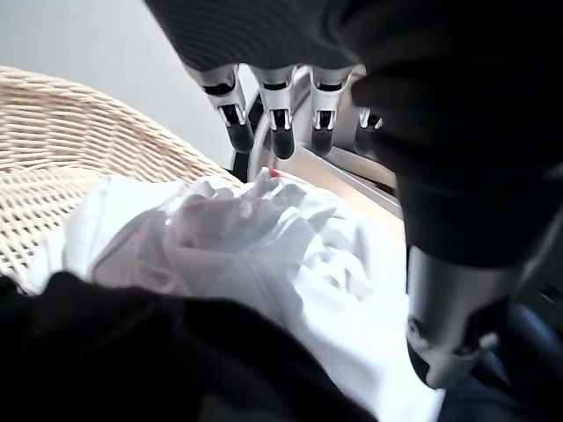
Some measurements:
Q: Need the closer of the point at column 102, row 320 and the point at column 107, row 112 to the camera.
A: point at column 102, row 320
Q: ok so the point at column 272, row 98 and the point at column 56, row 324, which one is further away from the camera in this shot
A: point at column 272, row 98
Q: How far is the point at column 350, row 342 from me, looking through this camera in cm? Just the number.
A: 14.1
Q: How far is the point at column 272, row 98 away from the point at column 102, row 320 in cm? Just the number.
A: 13.5
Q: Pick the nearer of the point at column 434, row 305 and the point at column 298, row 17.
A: point at column 298, row 17
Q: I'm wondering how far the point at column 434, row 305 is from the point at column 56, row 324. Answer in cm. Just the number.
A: 12.6
